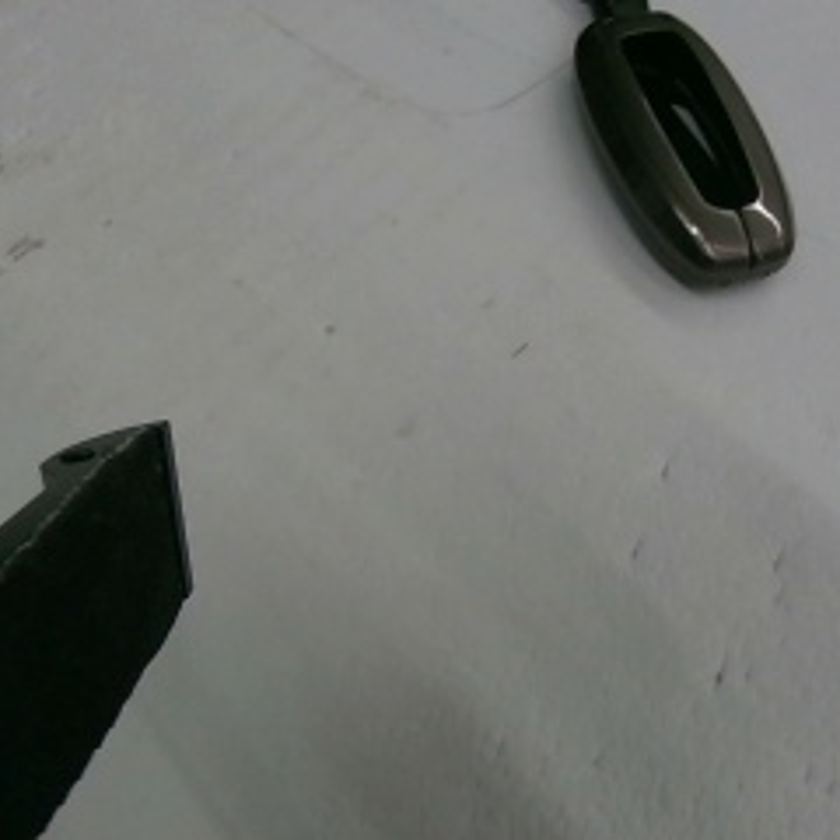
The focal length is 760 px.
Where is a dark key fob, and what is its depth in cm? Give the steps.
Location: (680, 141)
Endpoints: (609, 173), (747, 105)
Size in pixels = √((747 − 609)² + (173 − 105)²) = 154 px
Real size ≈ 3.7 cm
Distance = focal length × real size / size in pixels = 760 × 3.7 / 154 = 18.3 cm
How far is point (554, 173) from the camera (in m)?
0.200
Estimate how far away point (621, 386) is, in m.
0.170
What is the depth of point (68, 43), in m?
0.225
